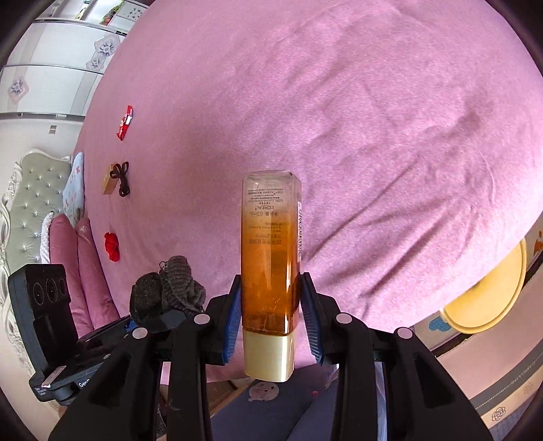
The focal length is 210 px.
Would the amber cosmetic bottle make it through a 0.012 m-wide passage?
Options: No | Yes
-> No
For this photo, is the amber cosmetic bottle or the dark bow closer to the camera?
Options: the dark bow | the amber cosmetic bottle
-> the amber cosmetic bottle
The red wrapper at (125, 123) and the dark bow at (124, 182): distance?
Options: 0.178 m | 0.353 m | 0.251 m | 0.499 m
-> 0.178 m
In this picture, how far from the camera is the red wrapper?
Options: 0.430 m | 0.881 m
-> 0.430 m
